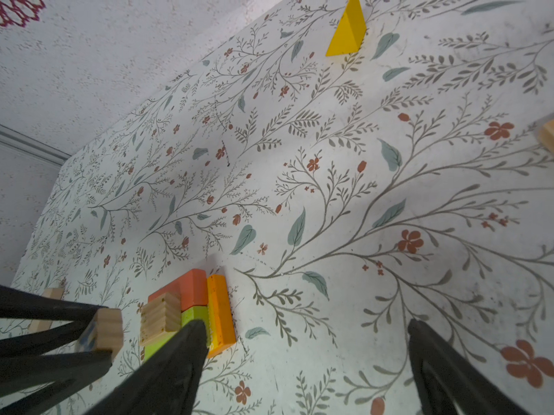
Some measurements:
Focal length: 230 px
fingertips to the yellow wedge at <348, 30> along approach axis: 21.1 cm
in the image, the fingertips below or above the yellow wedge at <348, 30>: Below
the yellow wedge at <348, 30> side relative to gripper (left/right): Right
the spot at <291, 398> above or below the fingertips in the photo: Below
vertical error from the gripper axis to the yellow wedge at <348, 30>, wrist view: Up: 12.6 cm
